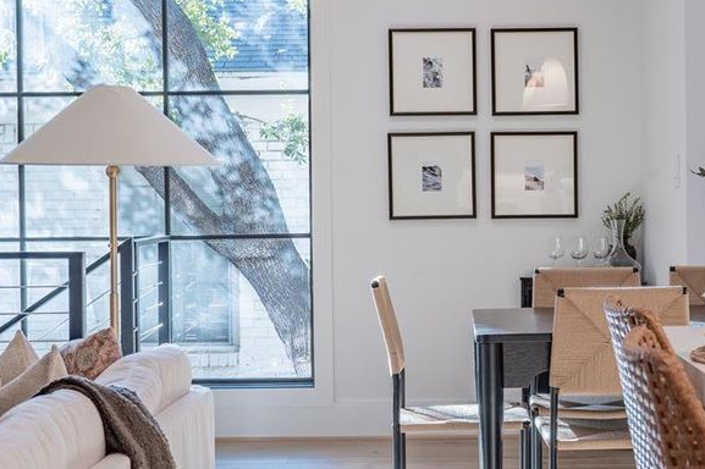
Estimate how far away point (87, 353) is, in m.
2.896
